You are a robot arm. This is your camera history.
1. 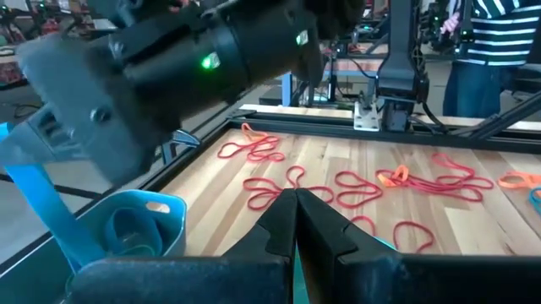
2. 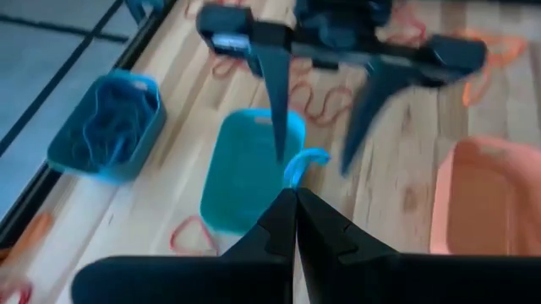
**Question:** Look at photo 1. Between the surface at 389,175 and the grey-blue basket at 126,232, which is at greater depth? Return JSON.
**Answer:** {"estimate": "surface at 389,175"}

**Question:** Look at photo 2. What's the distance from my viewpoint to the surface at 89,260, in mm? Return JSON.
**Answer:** {"estimate_mm": 334}

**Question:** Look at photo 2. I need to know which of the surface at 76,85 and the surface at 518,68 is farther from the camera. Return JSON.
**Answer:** {"estimate": "surface at 76,85"}

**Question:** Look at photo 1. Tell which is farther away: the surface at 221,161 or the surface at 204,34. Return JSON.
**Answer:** {"estimate": "surface at 221,161"}

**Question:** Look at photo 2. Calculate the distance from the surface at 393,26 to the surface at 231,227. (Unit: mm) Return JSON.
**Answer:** {"estimate_mm": 429}

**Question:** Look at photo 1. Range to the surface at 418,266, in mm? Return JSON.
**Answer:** {"estimate_mm": 35}

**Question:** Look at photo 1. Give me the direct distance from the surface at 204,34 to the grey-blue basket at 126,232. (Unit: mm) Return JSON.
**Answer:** {"estimate_mm": 262}

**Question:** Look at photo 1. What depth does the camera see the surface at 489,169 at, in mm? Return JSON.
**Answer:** {"estimate_mm": 446}

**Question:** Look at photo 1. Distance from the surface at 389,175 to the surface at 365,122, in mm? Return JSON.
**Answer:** {"estimate_mm": 179}

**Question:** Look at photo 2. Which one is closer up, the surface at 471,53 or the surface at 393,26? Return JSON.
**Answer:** {"estimate": "surface at 471,53"}

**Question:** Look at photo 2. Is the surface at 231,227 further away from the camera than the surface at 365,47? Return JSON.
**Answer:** {"estimate": true}

